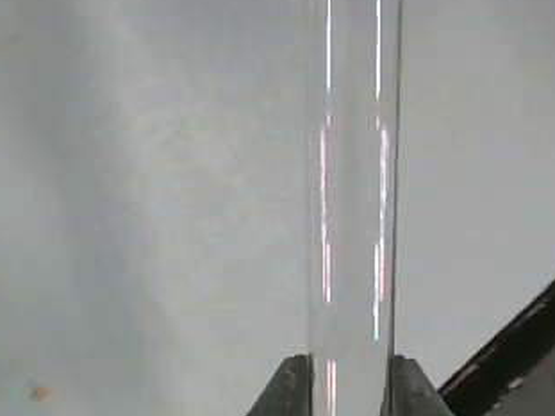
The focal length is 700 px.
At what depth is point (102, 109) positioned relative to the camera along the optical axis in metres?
0.18

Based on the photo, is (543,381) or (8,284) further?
(543,381)

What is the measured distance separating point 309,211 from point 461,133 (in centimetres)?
6.5

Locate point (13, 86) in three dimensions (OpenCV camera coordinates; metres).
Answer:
(-0.061, -0.028, 0.171)

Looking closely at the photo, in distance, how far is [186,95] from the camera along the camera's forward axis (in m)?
0.19

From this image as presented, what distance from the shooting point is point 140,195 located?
0.19 metres

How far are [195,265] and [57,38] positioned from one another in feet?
0.22

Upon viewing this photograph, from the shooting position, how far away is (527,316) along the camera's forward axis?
0.27 metres

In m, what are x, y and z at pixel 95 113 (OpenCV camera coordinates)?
(-0.045, -0.023, 0.181)

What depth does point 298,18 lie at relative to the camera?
0.666 ft

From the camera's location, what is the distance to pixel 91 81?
7.06 inches

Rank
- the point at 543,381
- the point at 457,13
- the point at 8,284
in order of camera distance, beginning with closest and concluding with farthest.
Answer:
the point at 8,284 < the point at 457,13 < the point at 543,381

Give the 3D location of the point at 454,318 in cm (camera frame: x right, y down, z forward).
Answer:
(6.5, 4.1, 24.9)

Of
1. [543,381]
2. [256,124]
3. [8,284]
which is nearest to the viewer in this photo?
[8,284]

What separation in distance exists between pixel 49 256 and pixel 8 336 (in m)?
0.02

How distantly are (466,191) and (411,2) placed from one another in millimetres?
68

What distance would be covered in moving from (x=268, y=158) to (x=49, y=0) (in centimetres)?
6.9

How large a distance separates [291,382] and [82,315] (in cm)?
8.7

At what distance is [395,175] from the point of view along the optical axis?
8.91 inches

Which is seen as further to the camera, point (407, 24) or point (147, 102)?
point (407, 24)

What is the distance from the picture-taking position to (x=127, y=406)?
19.5cm

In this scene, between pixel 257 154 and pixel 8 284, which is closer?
pixel 8 284

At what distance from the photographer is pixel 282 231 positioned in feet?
0.69
